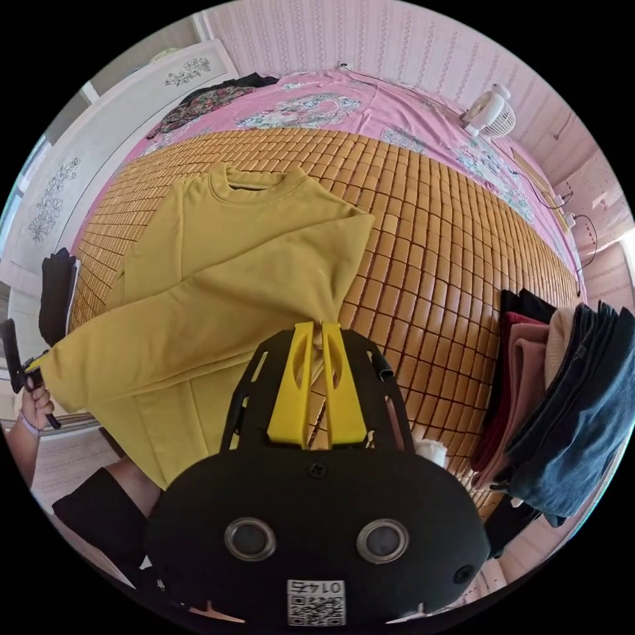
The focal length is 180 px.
So how far away from us is pixel x=360, y=309 in this picture? Reply in plain English.
Answer: The distance between the lens and pixel x=360, y=309 is 24.3 cm.
What is the distance between the camera and pixel x=473, y=306? Reply in plain English.
Answer: The depth at pixel x=473, y=306 is 23.7 cm.
Estimate, in the real 3D scene, the distance from pixel x=337, y=225 to pixel x=219, y=209. Reply in plain English.
Answer: The actual distance between pixel x=337, y=225 and pixel x=219, y=209 is close to 22.1 cm.
At what distance from the camera does pixel x=219, y=209 appear? Reply in plain English.
Answer: The estimated depth of pixel x=219, y=209 from the camera is 27.7 cm.
Give the 3D distance separating pixel x=360, y=309 and pixel x=385, y=193. Reply in plain English.
Answer: The 3D distance between pixel x=360, y=309 and pixel x=385, y=193 comes to 21.9 cm.
depth from camera for pixel x=421, y=277
Reply in plain English.
Answer: The camera's distance to pixel x=421, y=277 comes out to 24.7 cm.
